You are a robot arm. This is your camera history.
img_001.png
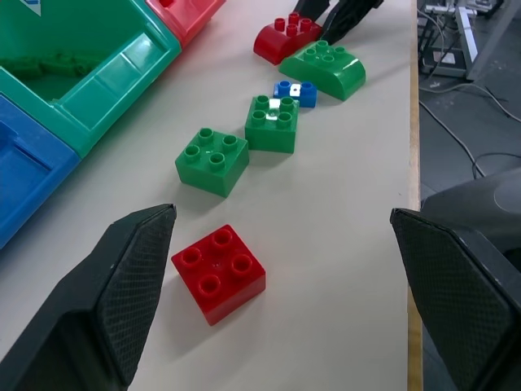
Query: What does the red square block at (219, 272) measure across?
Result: 3 centimeters
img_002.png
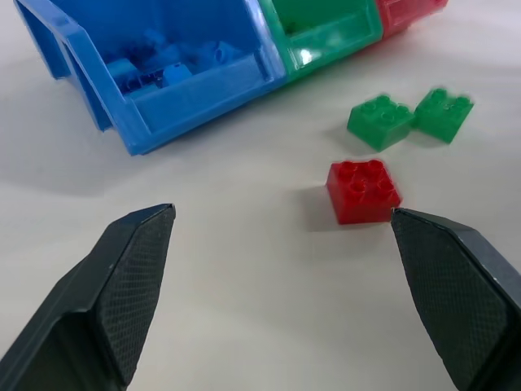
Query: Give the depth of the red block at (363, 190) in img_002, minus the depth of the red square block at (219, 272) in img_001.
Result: 3 centimeters
